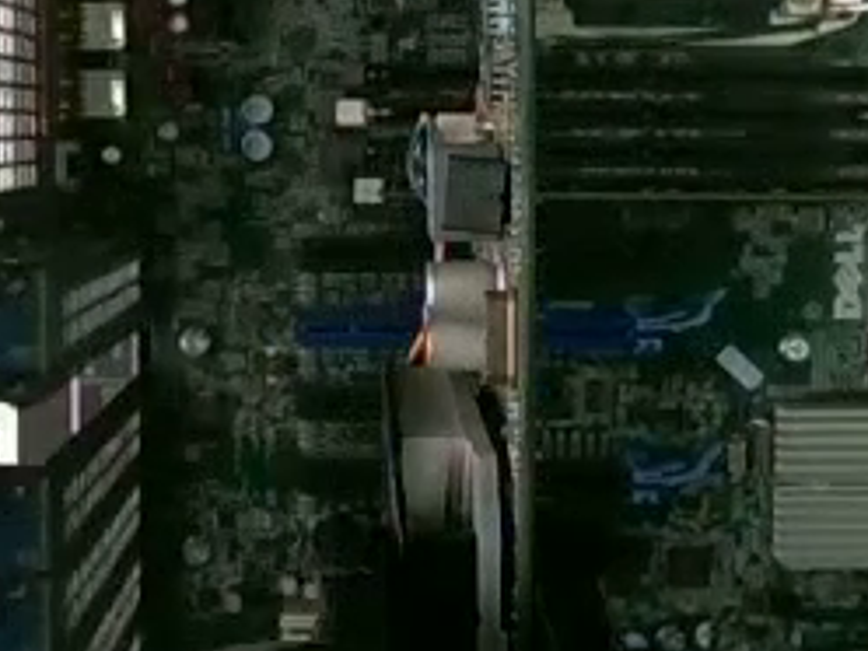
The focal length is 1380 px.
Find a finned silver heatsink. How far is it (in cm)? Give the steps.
Location: (852, 456)
Endpoints: (852, 400), (852, 568)
Apparent size = 568 − 400 = 168 px
Real size ≈ 4.6 cm
Distance = focal length × real size / apparent size = 1380 × 4.6 / 168 = 37.8 cm
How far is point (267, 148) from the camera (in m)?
0.371
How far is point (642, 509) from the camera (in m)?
0.381
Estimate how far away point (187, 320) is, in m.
0.383
